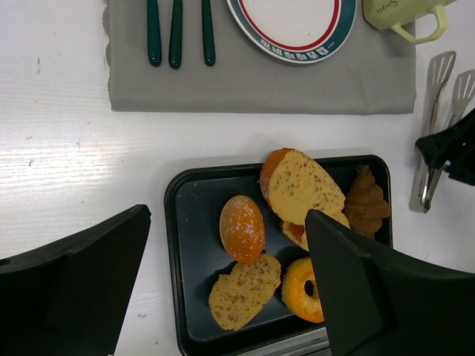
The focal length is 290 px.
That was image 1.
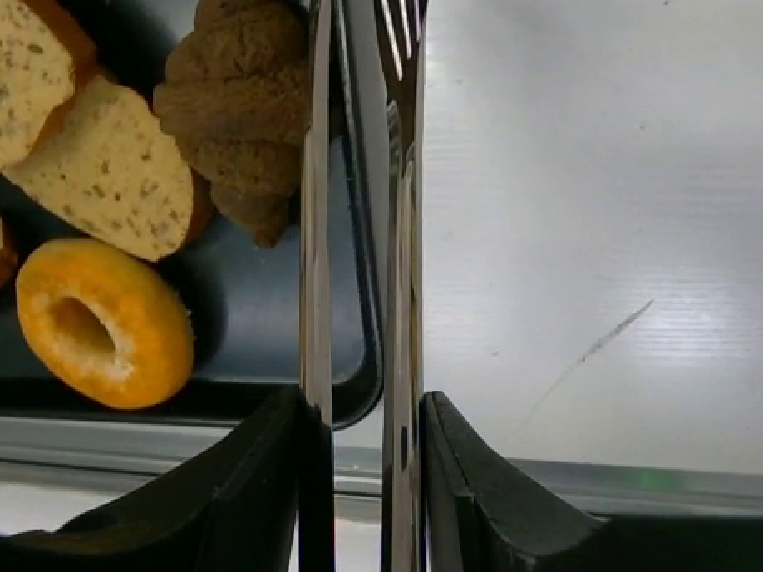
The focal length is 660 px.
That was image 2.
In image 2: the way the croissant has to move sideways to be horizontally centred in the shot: right.
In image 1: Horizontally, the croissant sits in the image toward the right.
